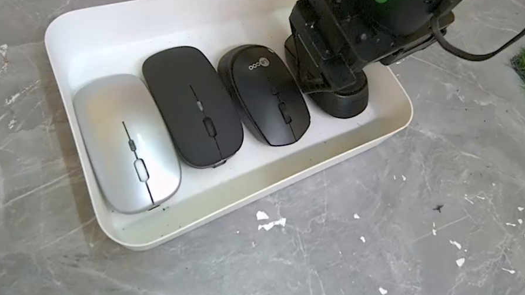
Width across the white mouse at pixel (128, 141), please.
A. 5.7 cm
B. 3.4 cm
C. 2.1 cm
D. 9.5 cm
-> A
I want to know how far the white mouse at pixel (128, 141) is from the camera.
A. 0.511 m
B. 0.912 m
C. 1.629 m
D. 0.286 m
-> D
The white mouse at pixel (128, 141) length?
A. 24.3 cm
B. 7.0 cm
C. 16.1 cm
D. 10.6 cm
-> D
